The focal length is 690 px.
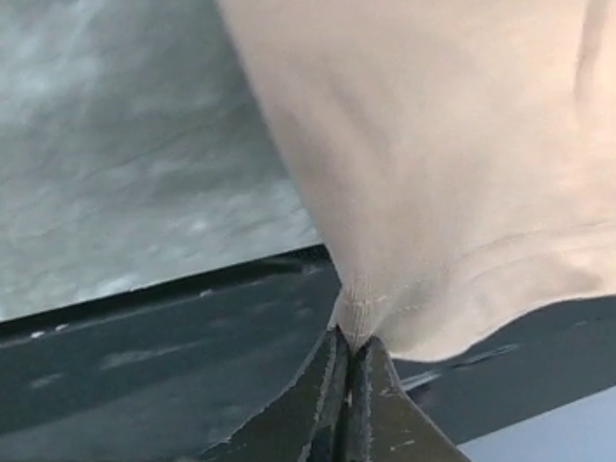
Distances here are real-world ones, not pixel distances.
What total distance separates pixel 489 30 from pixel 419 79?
23 millimetres

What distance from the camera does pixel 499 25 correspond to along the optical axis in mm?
183

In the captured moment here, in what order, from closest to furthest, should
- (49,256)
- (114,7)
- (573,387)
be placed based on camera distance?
(114,7) < (49,256) < (573,387)

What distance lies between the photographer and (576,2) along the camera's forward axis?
18.4 centimetres

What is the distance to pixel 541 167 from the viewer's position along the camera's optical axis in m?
0.211

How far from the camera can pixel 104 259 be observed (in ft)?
0.633

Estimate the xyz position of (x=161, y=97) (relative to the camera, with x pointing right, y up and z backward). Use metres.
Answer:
(-0.035, 0.032, -0.173)

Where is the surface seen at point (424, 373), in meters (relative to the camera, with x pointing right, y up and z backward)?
(0.044, -0.054, -0.254)

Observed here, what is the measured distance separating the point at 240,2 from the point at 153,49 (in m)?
0.023

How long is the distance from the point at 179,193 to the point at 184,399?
0.076m

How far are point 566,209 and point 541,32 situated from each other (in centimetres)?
6.2

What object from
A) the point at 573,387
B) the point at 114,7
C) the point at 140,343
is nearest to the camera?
the point at 114,7

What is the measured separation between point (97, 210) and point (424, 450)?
12.7cm

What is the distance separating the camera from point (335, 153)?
188mm

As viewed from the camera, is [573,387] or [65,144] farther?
[573,387]

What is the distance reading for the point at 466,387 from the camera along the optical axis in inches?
10.51

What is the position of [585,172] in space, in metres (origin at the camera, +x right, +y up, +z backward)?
(0.091, 0.019, -0.216)

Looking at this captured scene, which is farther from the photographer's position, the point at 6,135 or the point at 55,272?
the point at 55,272

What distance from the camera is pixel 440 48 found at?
184 millimetres

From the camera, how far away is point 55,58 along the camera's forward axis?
0.161 m

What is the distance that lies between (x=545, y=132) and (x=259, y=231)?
0.092m

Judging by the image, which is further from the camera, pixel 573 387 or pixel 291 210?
pixel 573 387

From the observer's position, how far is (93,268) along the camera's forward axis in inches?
7.62
